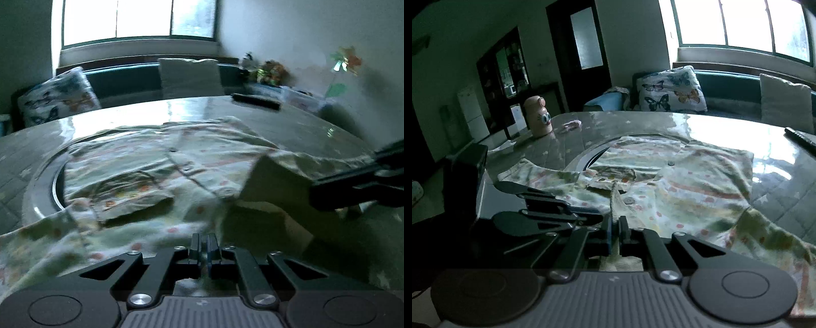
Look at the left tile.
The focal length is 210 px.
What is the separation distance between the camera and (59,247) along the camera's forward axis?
0.497 feet

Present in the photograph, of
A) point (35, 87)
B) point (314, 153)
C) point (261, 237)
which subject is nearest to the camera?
point (261, 237)

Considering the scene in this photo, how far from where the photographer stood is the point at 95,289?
57 mm

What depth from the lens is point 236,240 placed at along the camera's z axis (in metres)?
0.17

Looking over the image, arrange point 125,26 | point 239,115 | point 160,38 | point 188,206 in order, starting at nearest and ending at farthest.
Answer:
1. point 188,206
2. point 239,115
3. point 125,26
4. point 160,38

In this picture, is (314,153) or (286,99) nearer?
(314,153)

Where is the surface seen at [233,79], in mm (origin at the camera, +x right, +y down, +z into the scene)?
(333, -918, 2144)

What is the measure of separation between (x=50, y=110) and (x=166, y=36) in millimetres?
1892

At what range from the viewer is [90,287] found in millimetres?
57

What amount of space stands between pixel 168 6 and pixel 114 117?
8.771 ft

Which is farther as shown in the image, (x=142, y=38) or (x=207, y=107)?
(x=142, y=38)

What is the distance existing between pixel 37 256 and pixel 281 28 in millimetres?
2406

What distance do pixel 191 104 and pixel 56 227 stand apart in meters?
0.49

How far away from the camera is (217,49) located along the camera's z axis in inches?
107.55

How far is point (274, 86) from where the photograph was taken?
1909mm

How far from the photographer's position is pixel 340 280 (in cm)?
5.7

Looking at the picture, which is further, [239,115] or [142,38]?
[142,38]

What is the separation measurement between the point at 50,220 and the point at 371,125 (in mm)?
1822

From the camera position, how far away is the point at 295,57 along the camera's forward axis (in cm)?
173.4

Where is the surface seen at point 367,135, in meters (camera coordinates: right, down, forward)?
(1.272, -0.265, 1.270)

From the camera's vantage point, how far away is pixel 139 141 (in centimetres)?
35.9

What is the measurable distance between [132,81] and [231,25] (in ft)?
5.41

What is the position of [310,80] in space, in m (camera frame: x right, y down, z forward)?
(0.980, -0.791, 1.666)
